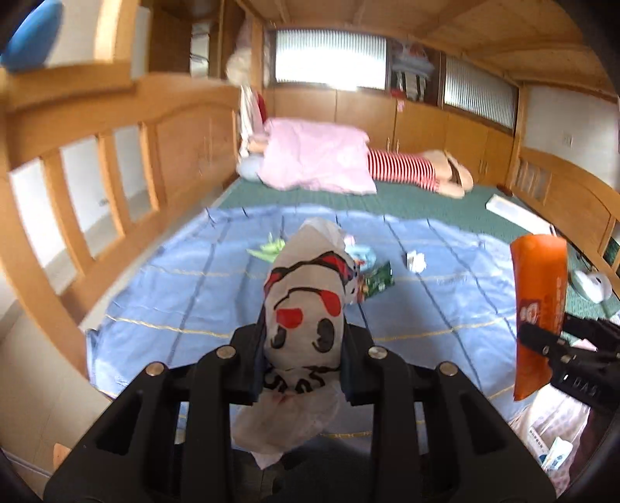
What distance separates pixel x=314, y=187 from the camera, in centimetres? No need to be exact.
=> Depth: 93 centimetres.
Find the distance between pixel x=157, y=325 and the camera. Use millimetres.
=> Approximately 347 millimetres.
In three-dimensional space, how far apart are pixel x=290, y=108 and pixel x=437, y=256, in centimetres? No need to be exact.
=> roughly 122 centimetres
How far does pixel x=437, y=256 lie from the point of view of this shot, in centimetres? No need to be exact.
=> Roughly 56 centimetres from the viewpoint.
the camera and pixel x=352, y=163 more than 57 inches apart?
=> no
